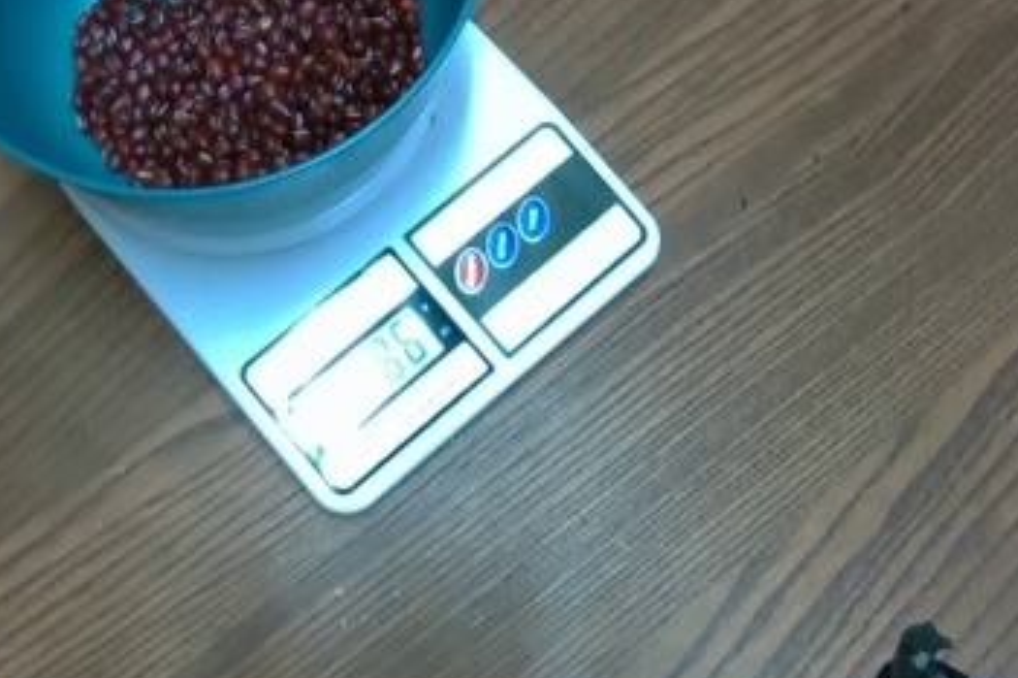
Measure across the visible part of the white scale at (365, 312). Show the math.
Actual span ≈ 15.2 cm
Edge pixels: (204, 359), (534, 87)
Span in pixels = √((534 - 204)² + (359 - 87)²) = 428 px
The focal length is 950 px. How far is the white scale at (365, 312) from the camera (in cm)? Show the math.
Depth = focal length · actual span / span in pixels = 950 · 15.2 / 428 = 33.7 cm
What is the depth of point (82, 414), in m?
0.340
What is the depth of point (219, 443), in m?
0.337
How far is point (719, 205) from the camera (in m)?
0.353
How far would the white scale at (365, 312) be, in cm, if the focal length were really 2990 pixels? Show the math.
Depth = focal length · actual span / span in pixels = 2990 · 15.2 / 428 = 106.2 cm
